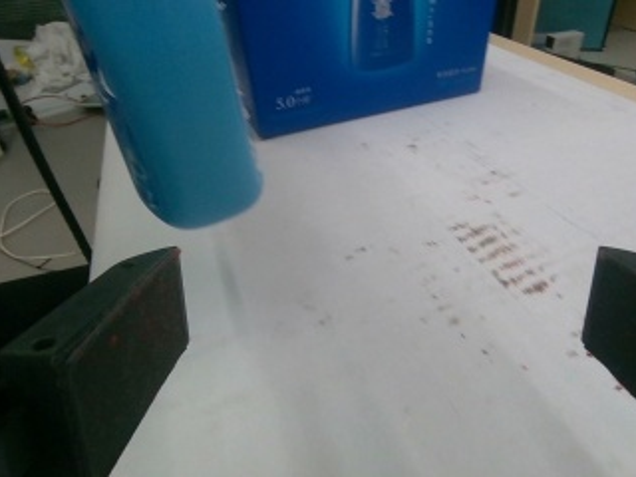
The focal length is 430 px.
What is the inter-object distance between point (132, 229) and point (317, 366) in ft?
0.72

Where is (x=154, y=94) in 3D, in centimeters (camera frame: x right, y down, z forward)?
(-7.1, -6.2, 19.1)

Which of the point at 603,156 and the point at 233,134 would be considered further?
the point at 603,156

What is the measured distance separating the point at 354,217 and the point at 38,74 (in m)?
3.99

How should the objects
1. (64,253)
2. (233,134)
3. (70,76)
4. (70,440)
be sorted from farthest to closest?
(70,76)
(64,253)
(233,134)
(70,440)

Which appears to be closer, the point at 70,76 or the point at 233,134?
the point at 233,134

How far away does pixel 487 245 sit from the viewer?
1.051ft

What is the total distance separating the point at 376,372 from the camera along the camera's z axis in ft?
0.82

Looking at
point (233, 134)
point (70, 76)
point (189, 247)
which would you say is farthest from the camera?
point (70, 76)

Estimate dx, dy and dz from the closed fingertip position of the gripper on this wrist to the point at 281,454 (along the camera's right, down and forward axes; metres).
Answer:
(-0.035, 0.102, 0.110)

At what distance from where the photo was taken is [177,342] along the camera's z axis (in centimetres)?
9.4

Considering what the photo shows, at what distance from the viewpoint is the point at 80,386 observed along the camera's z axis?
0.06 m

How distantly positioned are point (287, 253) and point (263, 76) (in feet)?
0.69

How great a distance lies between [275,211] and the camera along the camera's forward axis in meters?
0.38

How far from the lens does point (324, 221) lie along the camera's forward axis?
1.194 feet

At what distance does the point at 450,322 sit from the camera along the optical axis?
27.0 cm

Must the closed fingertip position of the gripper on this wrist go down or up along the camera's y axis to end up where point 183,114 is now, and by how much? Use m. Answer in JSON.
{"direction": "up", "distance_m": 0.064}

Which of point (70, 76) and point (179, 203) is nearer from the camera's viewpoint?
point (179, 203)

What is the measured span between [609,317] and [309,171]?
357mm

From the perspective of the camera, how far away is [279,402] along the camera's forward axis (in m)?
0.24

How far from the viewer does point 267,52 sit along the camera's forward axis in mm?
435

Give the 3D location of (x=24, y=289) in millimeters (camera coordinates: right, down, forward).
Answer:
(-277, 48, 425)

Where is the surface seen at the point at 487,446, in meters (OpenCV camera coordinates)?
(0.085, 0.104, 0.210)

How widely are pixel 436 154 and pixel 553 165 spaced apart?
0.11 m

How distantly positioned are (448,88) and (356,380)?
1.335ft

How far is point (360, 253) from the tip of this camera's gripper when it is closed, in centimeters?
21.9

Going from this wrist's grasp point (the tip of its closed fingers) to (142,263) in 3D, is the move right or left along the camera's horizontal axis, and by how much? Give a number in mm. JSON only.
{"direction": "left", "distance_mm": 51}
